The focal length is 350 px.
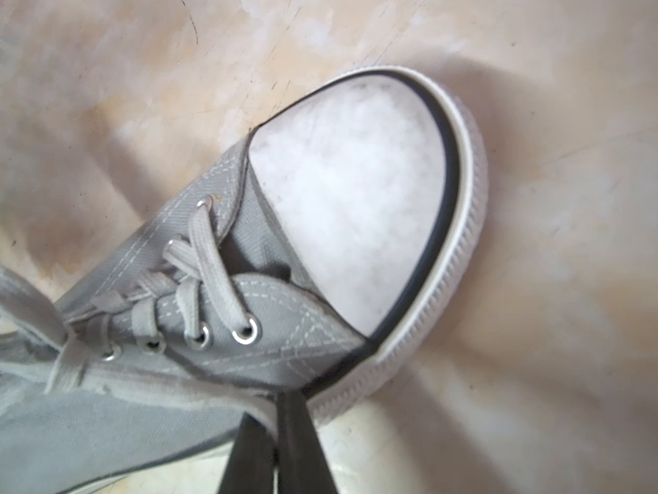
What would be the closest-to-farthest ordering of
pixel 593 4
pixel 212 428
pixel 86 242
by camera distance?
pixel 212 428, pixel 593 4, pixel 86 242

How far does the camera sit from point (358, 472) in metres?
0.12

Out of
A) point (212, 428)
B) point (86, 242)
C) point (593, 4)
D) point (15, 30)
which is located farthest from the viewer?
point (15, 30)

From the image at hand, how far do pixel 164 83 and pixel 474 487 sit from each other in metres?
0.22

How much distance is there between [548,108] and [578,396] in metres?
0.08

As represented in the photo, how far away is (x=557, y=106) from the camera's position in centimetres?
12.0

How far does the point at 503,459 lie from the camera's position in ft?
0.37

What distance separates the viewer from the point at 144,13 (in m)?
0.21

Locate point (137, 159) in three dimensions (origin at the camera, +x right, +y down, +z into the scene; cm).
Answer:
(-11.1, -4.7, 18.8)

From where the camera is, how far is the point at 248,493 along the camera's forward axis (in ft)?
0.22

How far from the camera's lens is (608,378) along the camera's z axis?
108 mm

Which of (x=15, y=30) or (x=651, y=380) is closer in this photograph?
(x=651, y=380)

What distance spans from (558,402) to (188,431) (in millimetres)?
103

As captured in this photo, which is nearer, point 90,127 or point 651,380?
point 651,380

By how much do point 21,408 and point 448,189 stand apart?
0.15 meters

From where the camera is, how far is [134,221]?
0.18m

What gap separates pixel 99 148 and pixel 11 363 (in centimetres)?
14.5

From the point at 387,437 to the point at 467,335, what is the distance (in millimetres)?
40

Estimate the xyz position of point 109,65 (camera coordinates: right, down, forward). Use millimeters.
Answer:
(-152, -117, 216)

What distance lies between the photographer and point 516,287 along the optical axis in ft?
0.38

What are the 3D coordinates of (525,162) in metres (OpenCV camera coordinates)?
(0.060, -0.025, 0.121)

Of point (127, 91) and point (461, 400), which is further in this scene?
point (127, 91)

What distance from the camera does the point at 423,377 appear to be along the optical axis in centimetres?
12.2
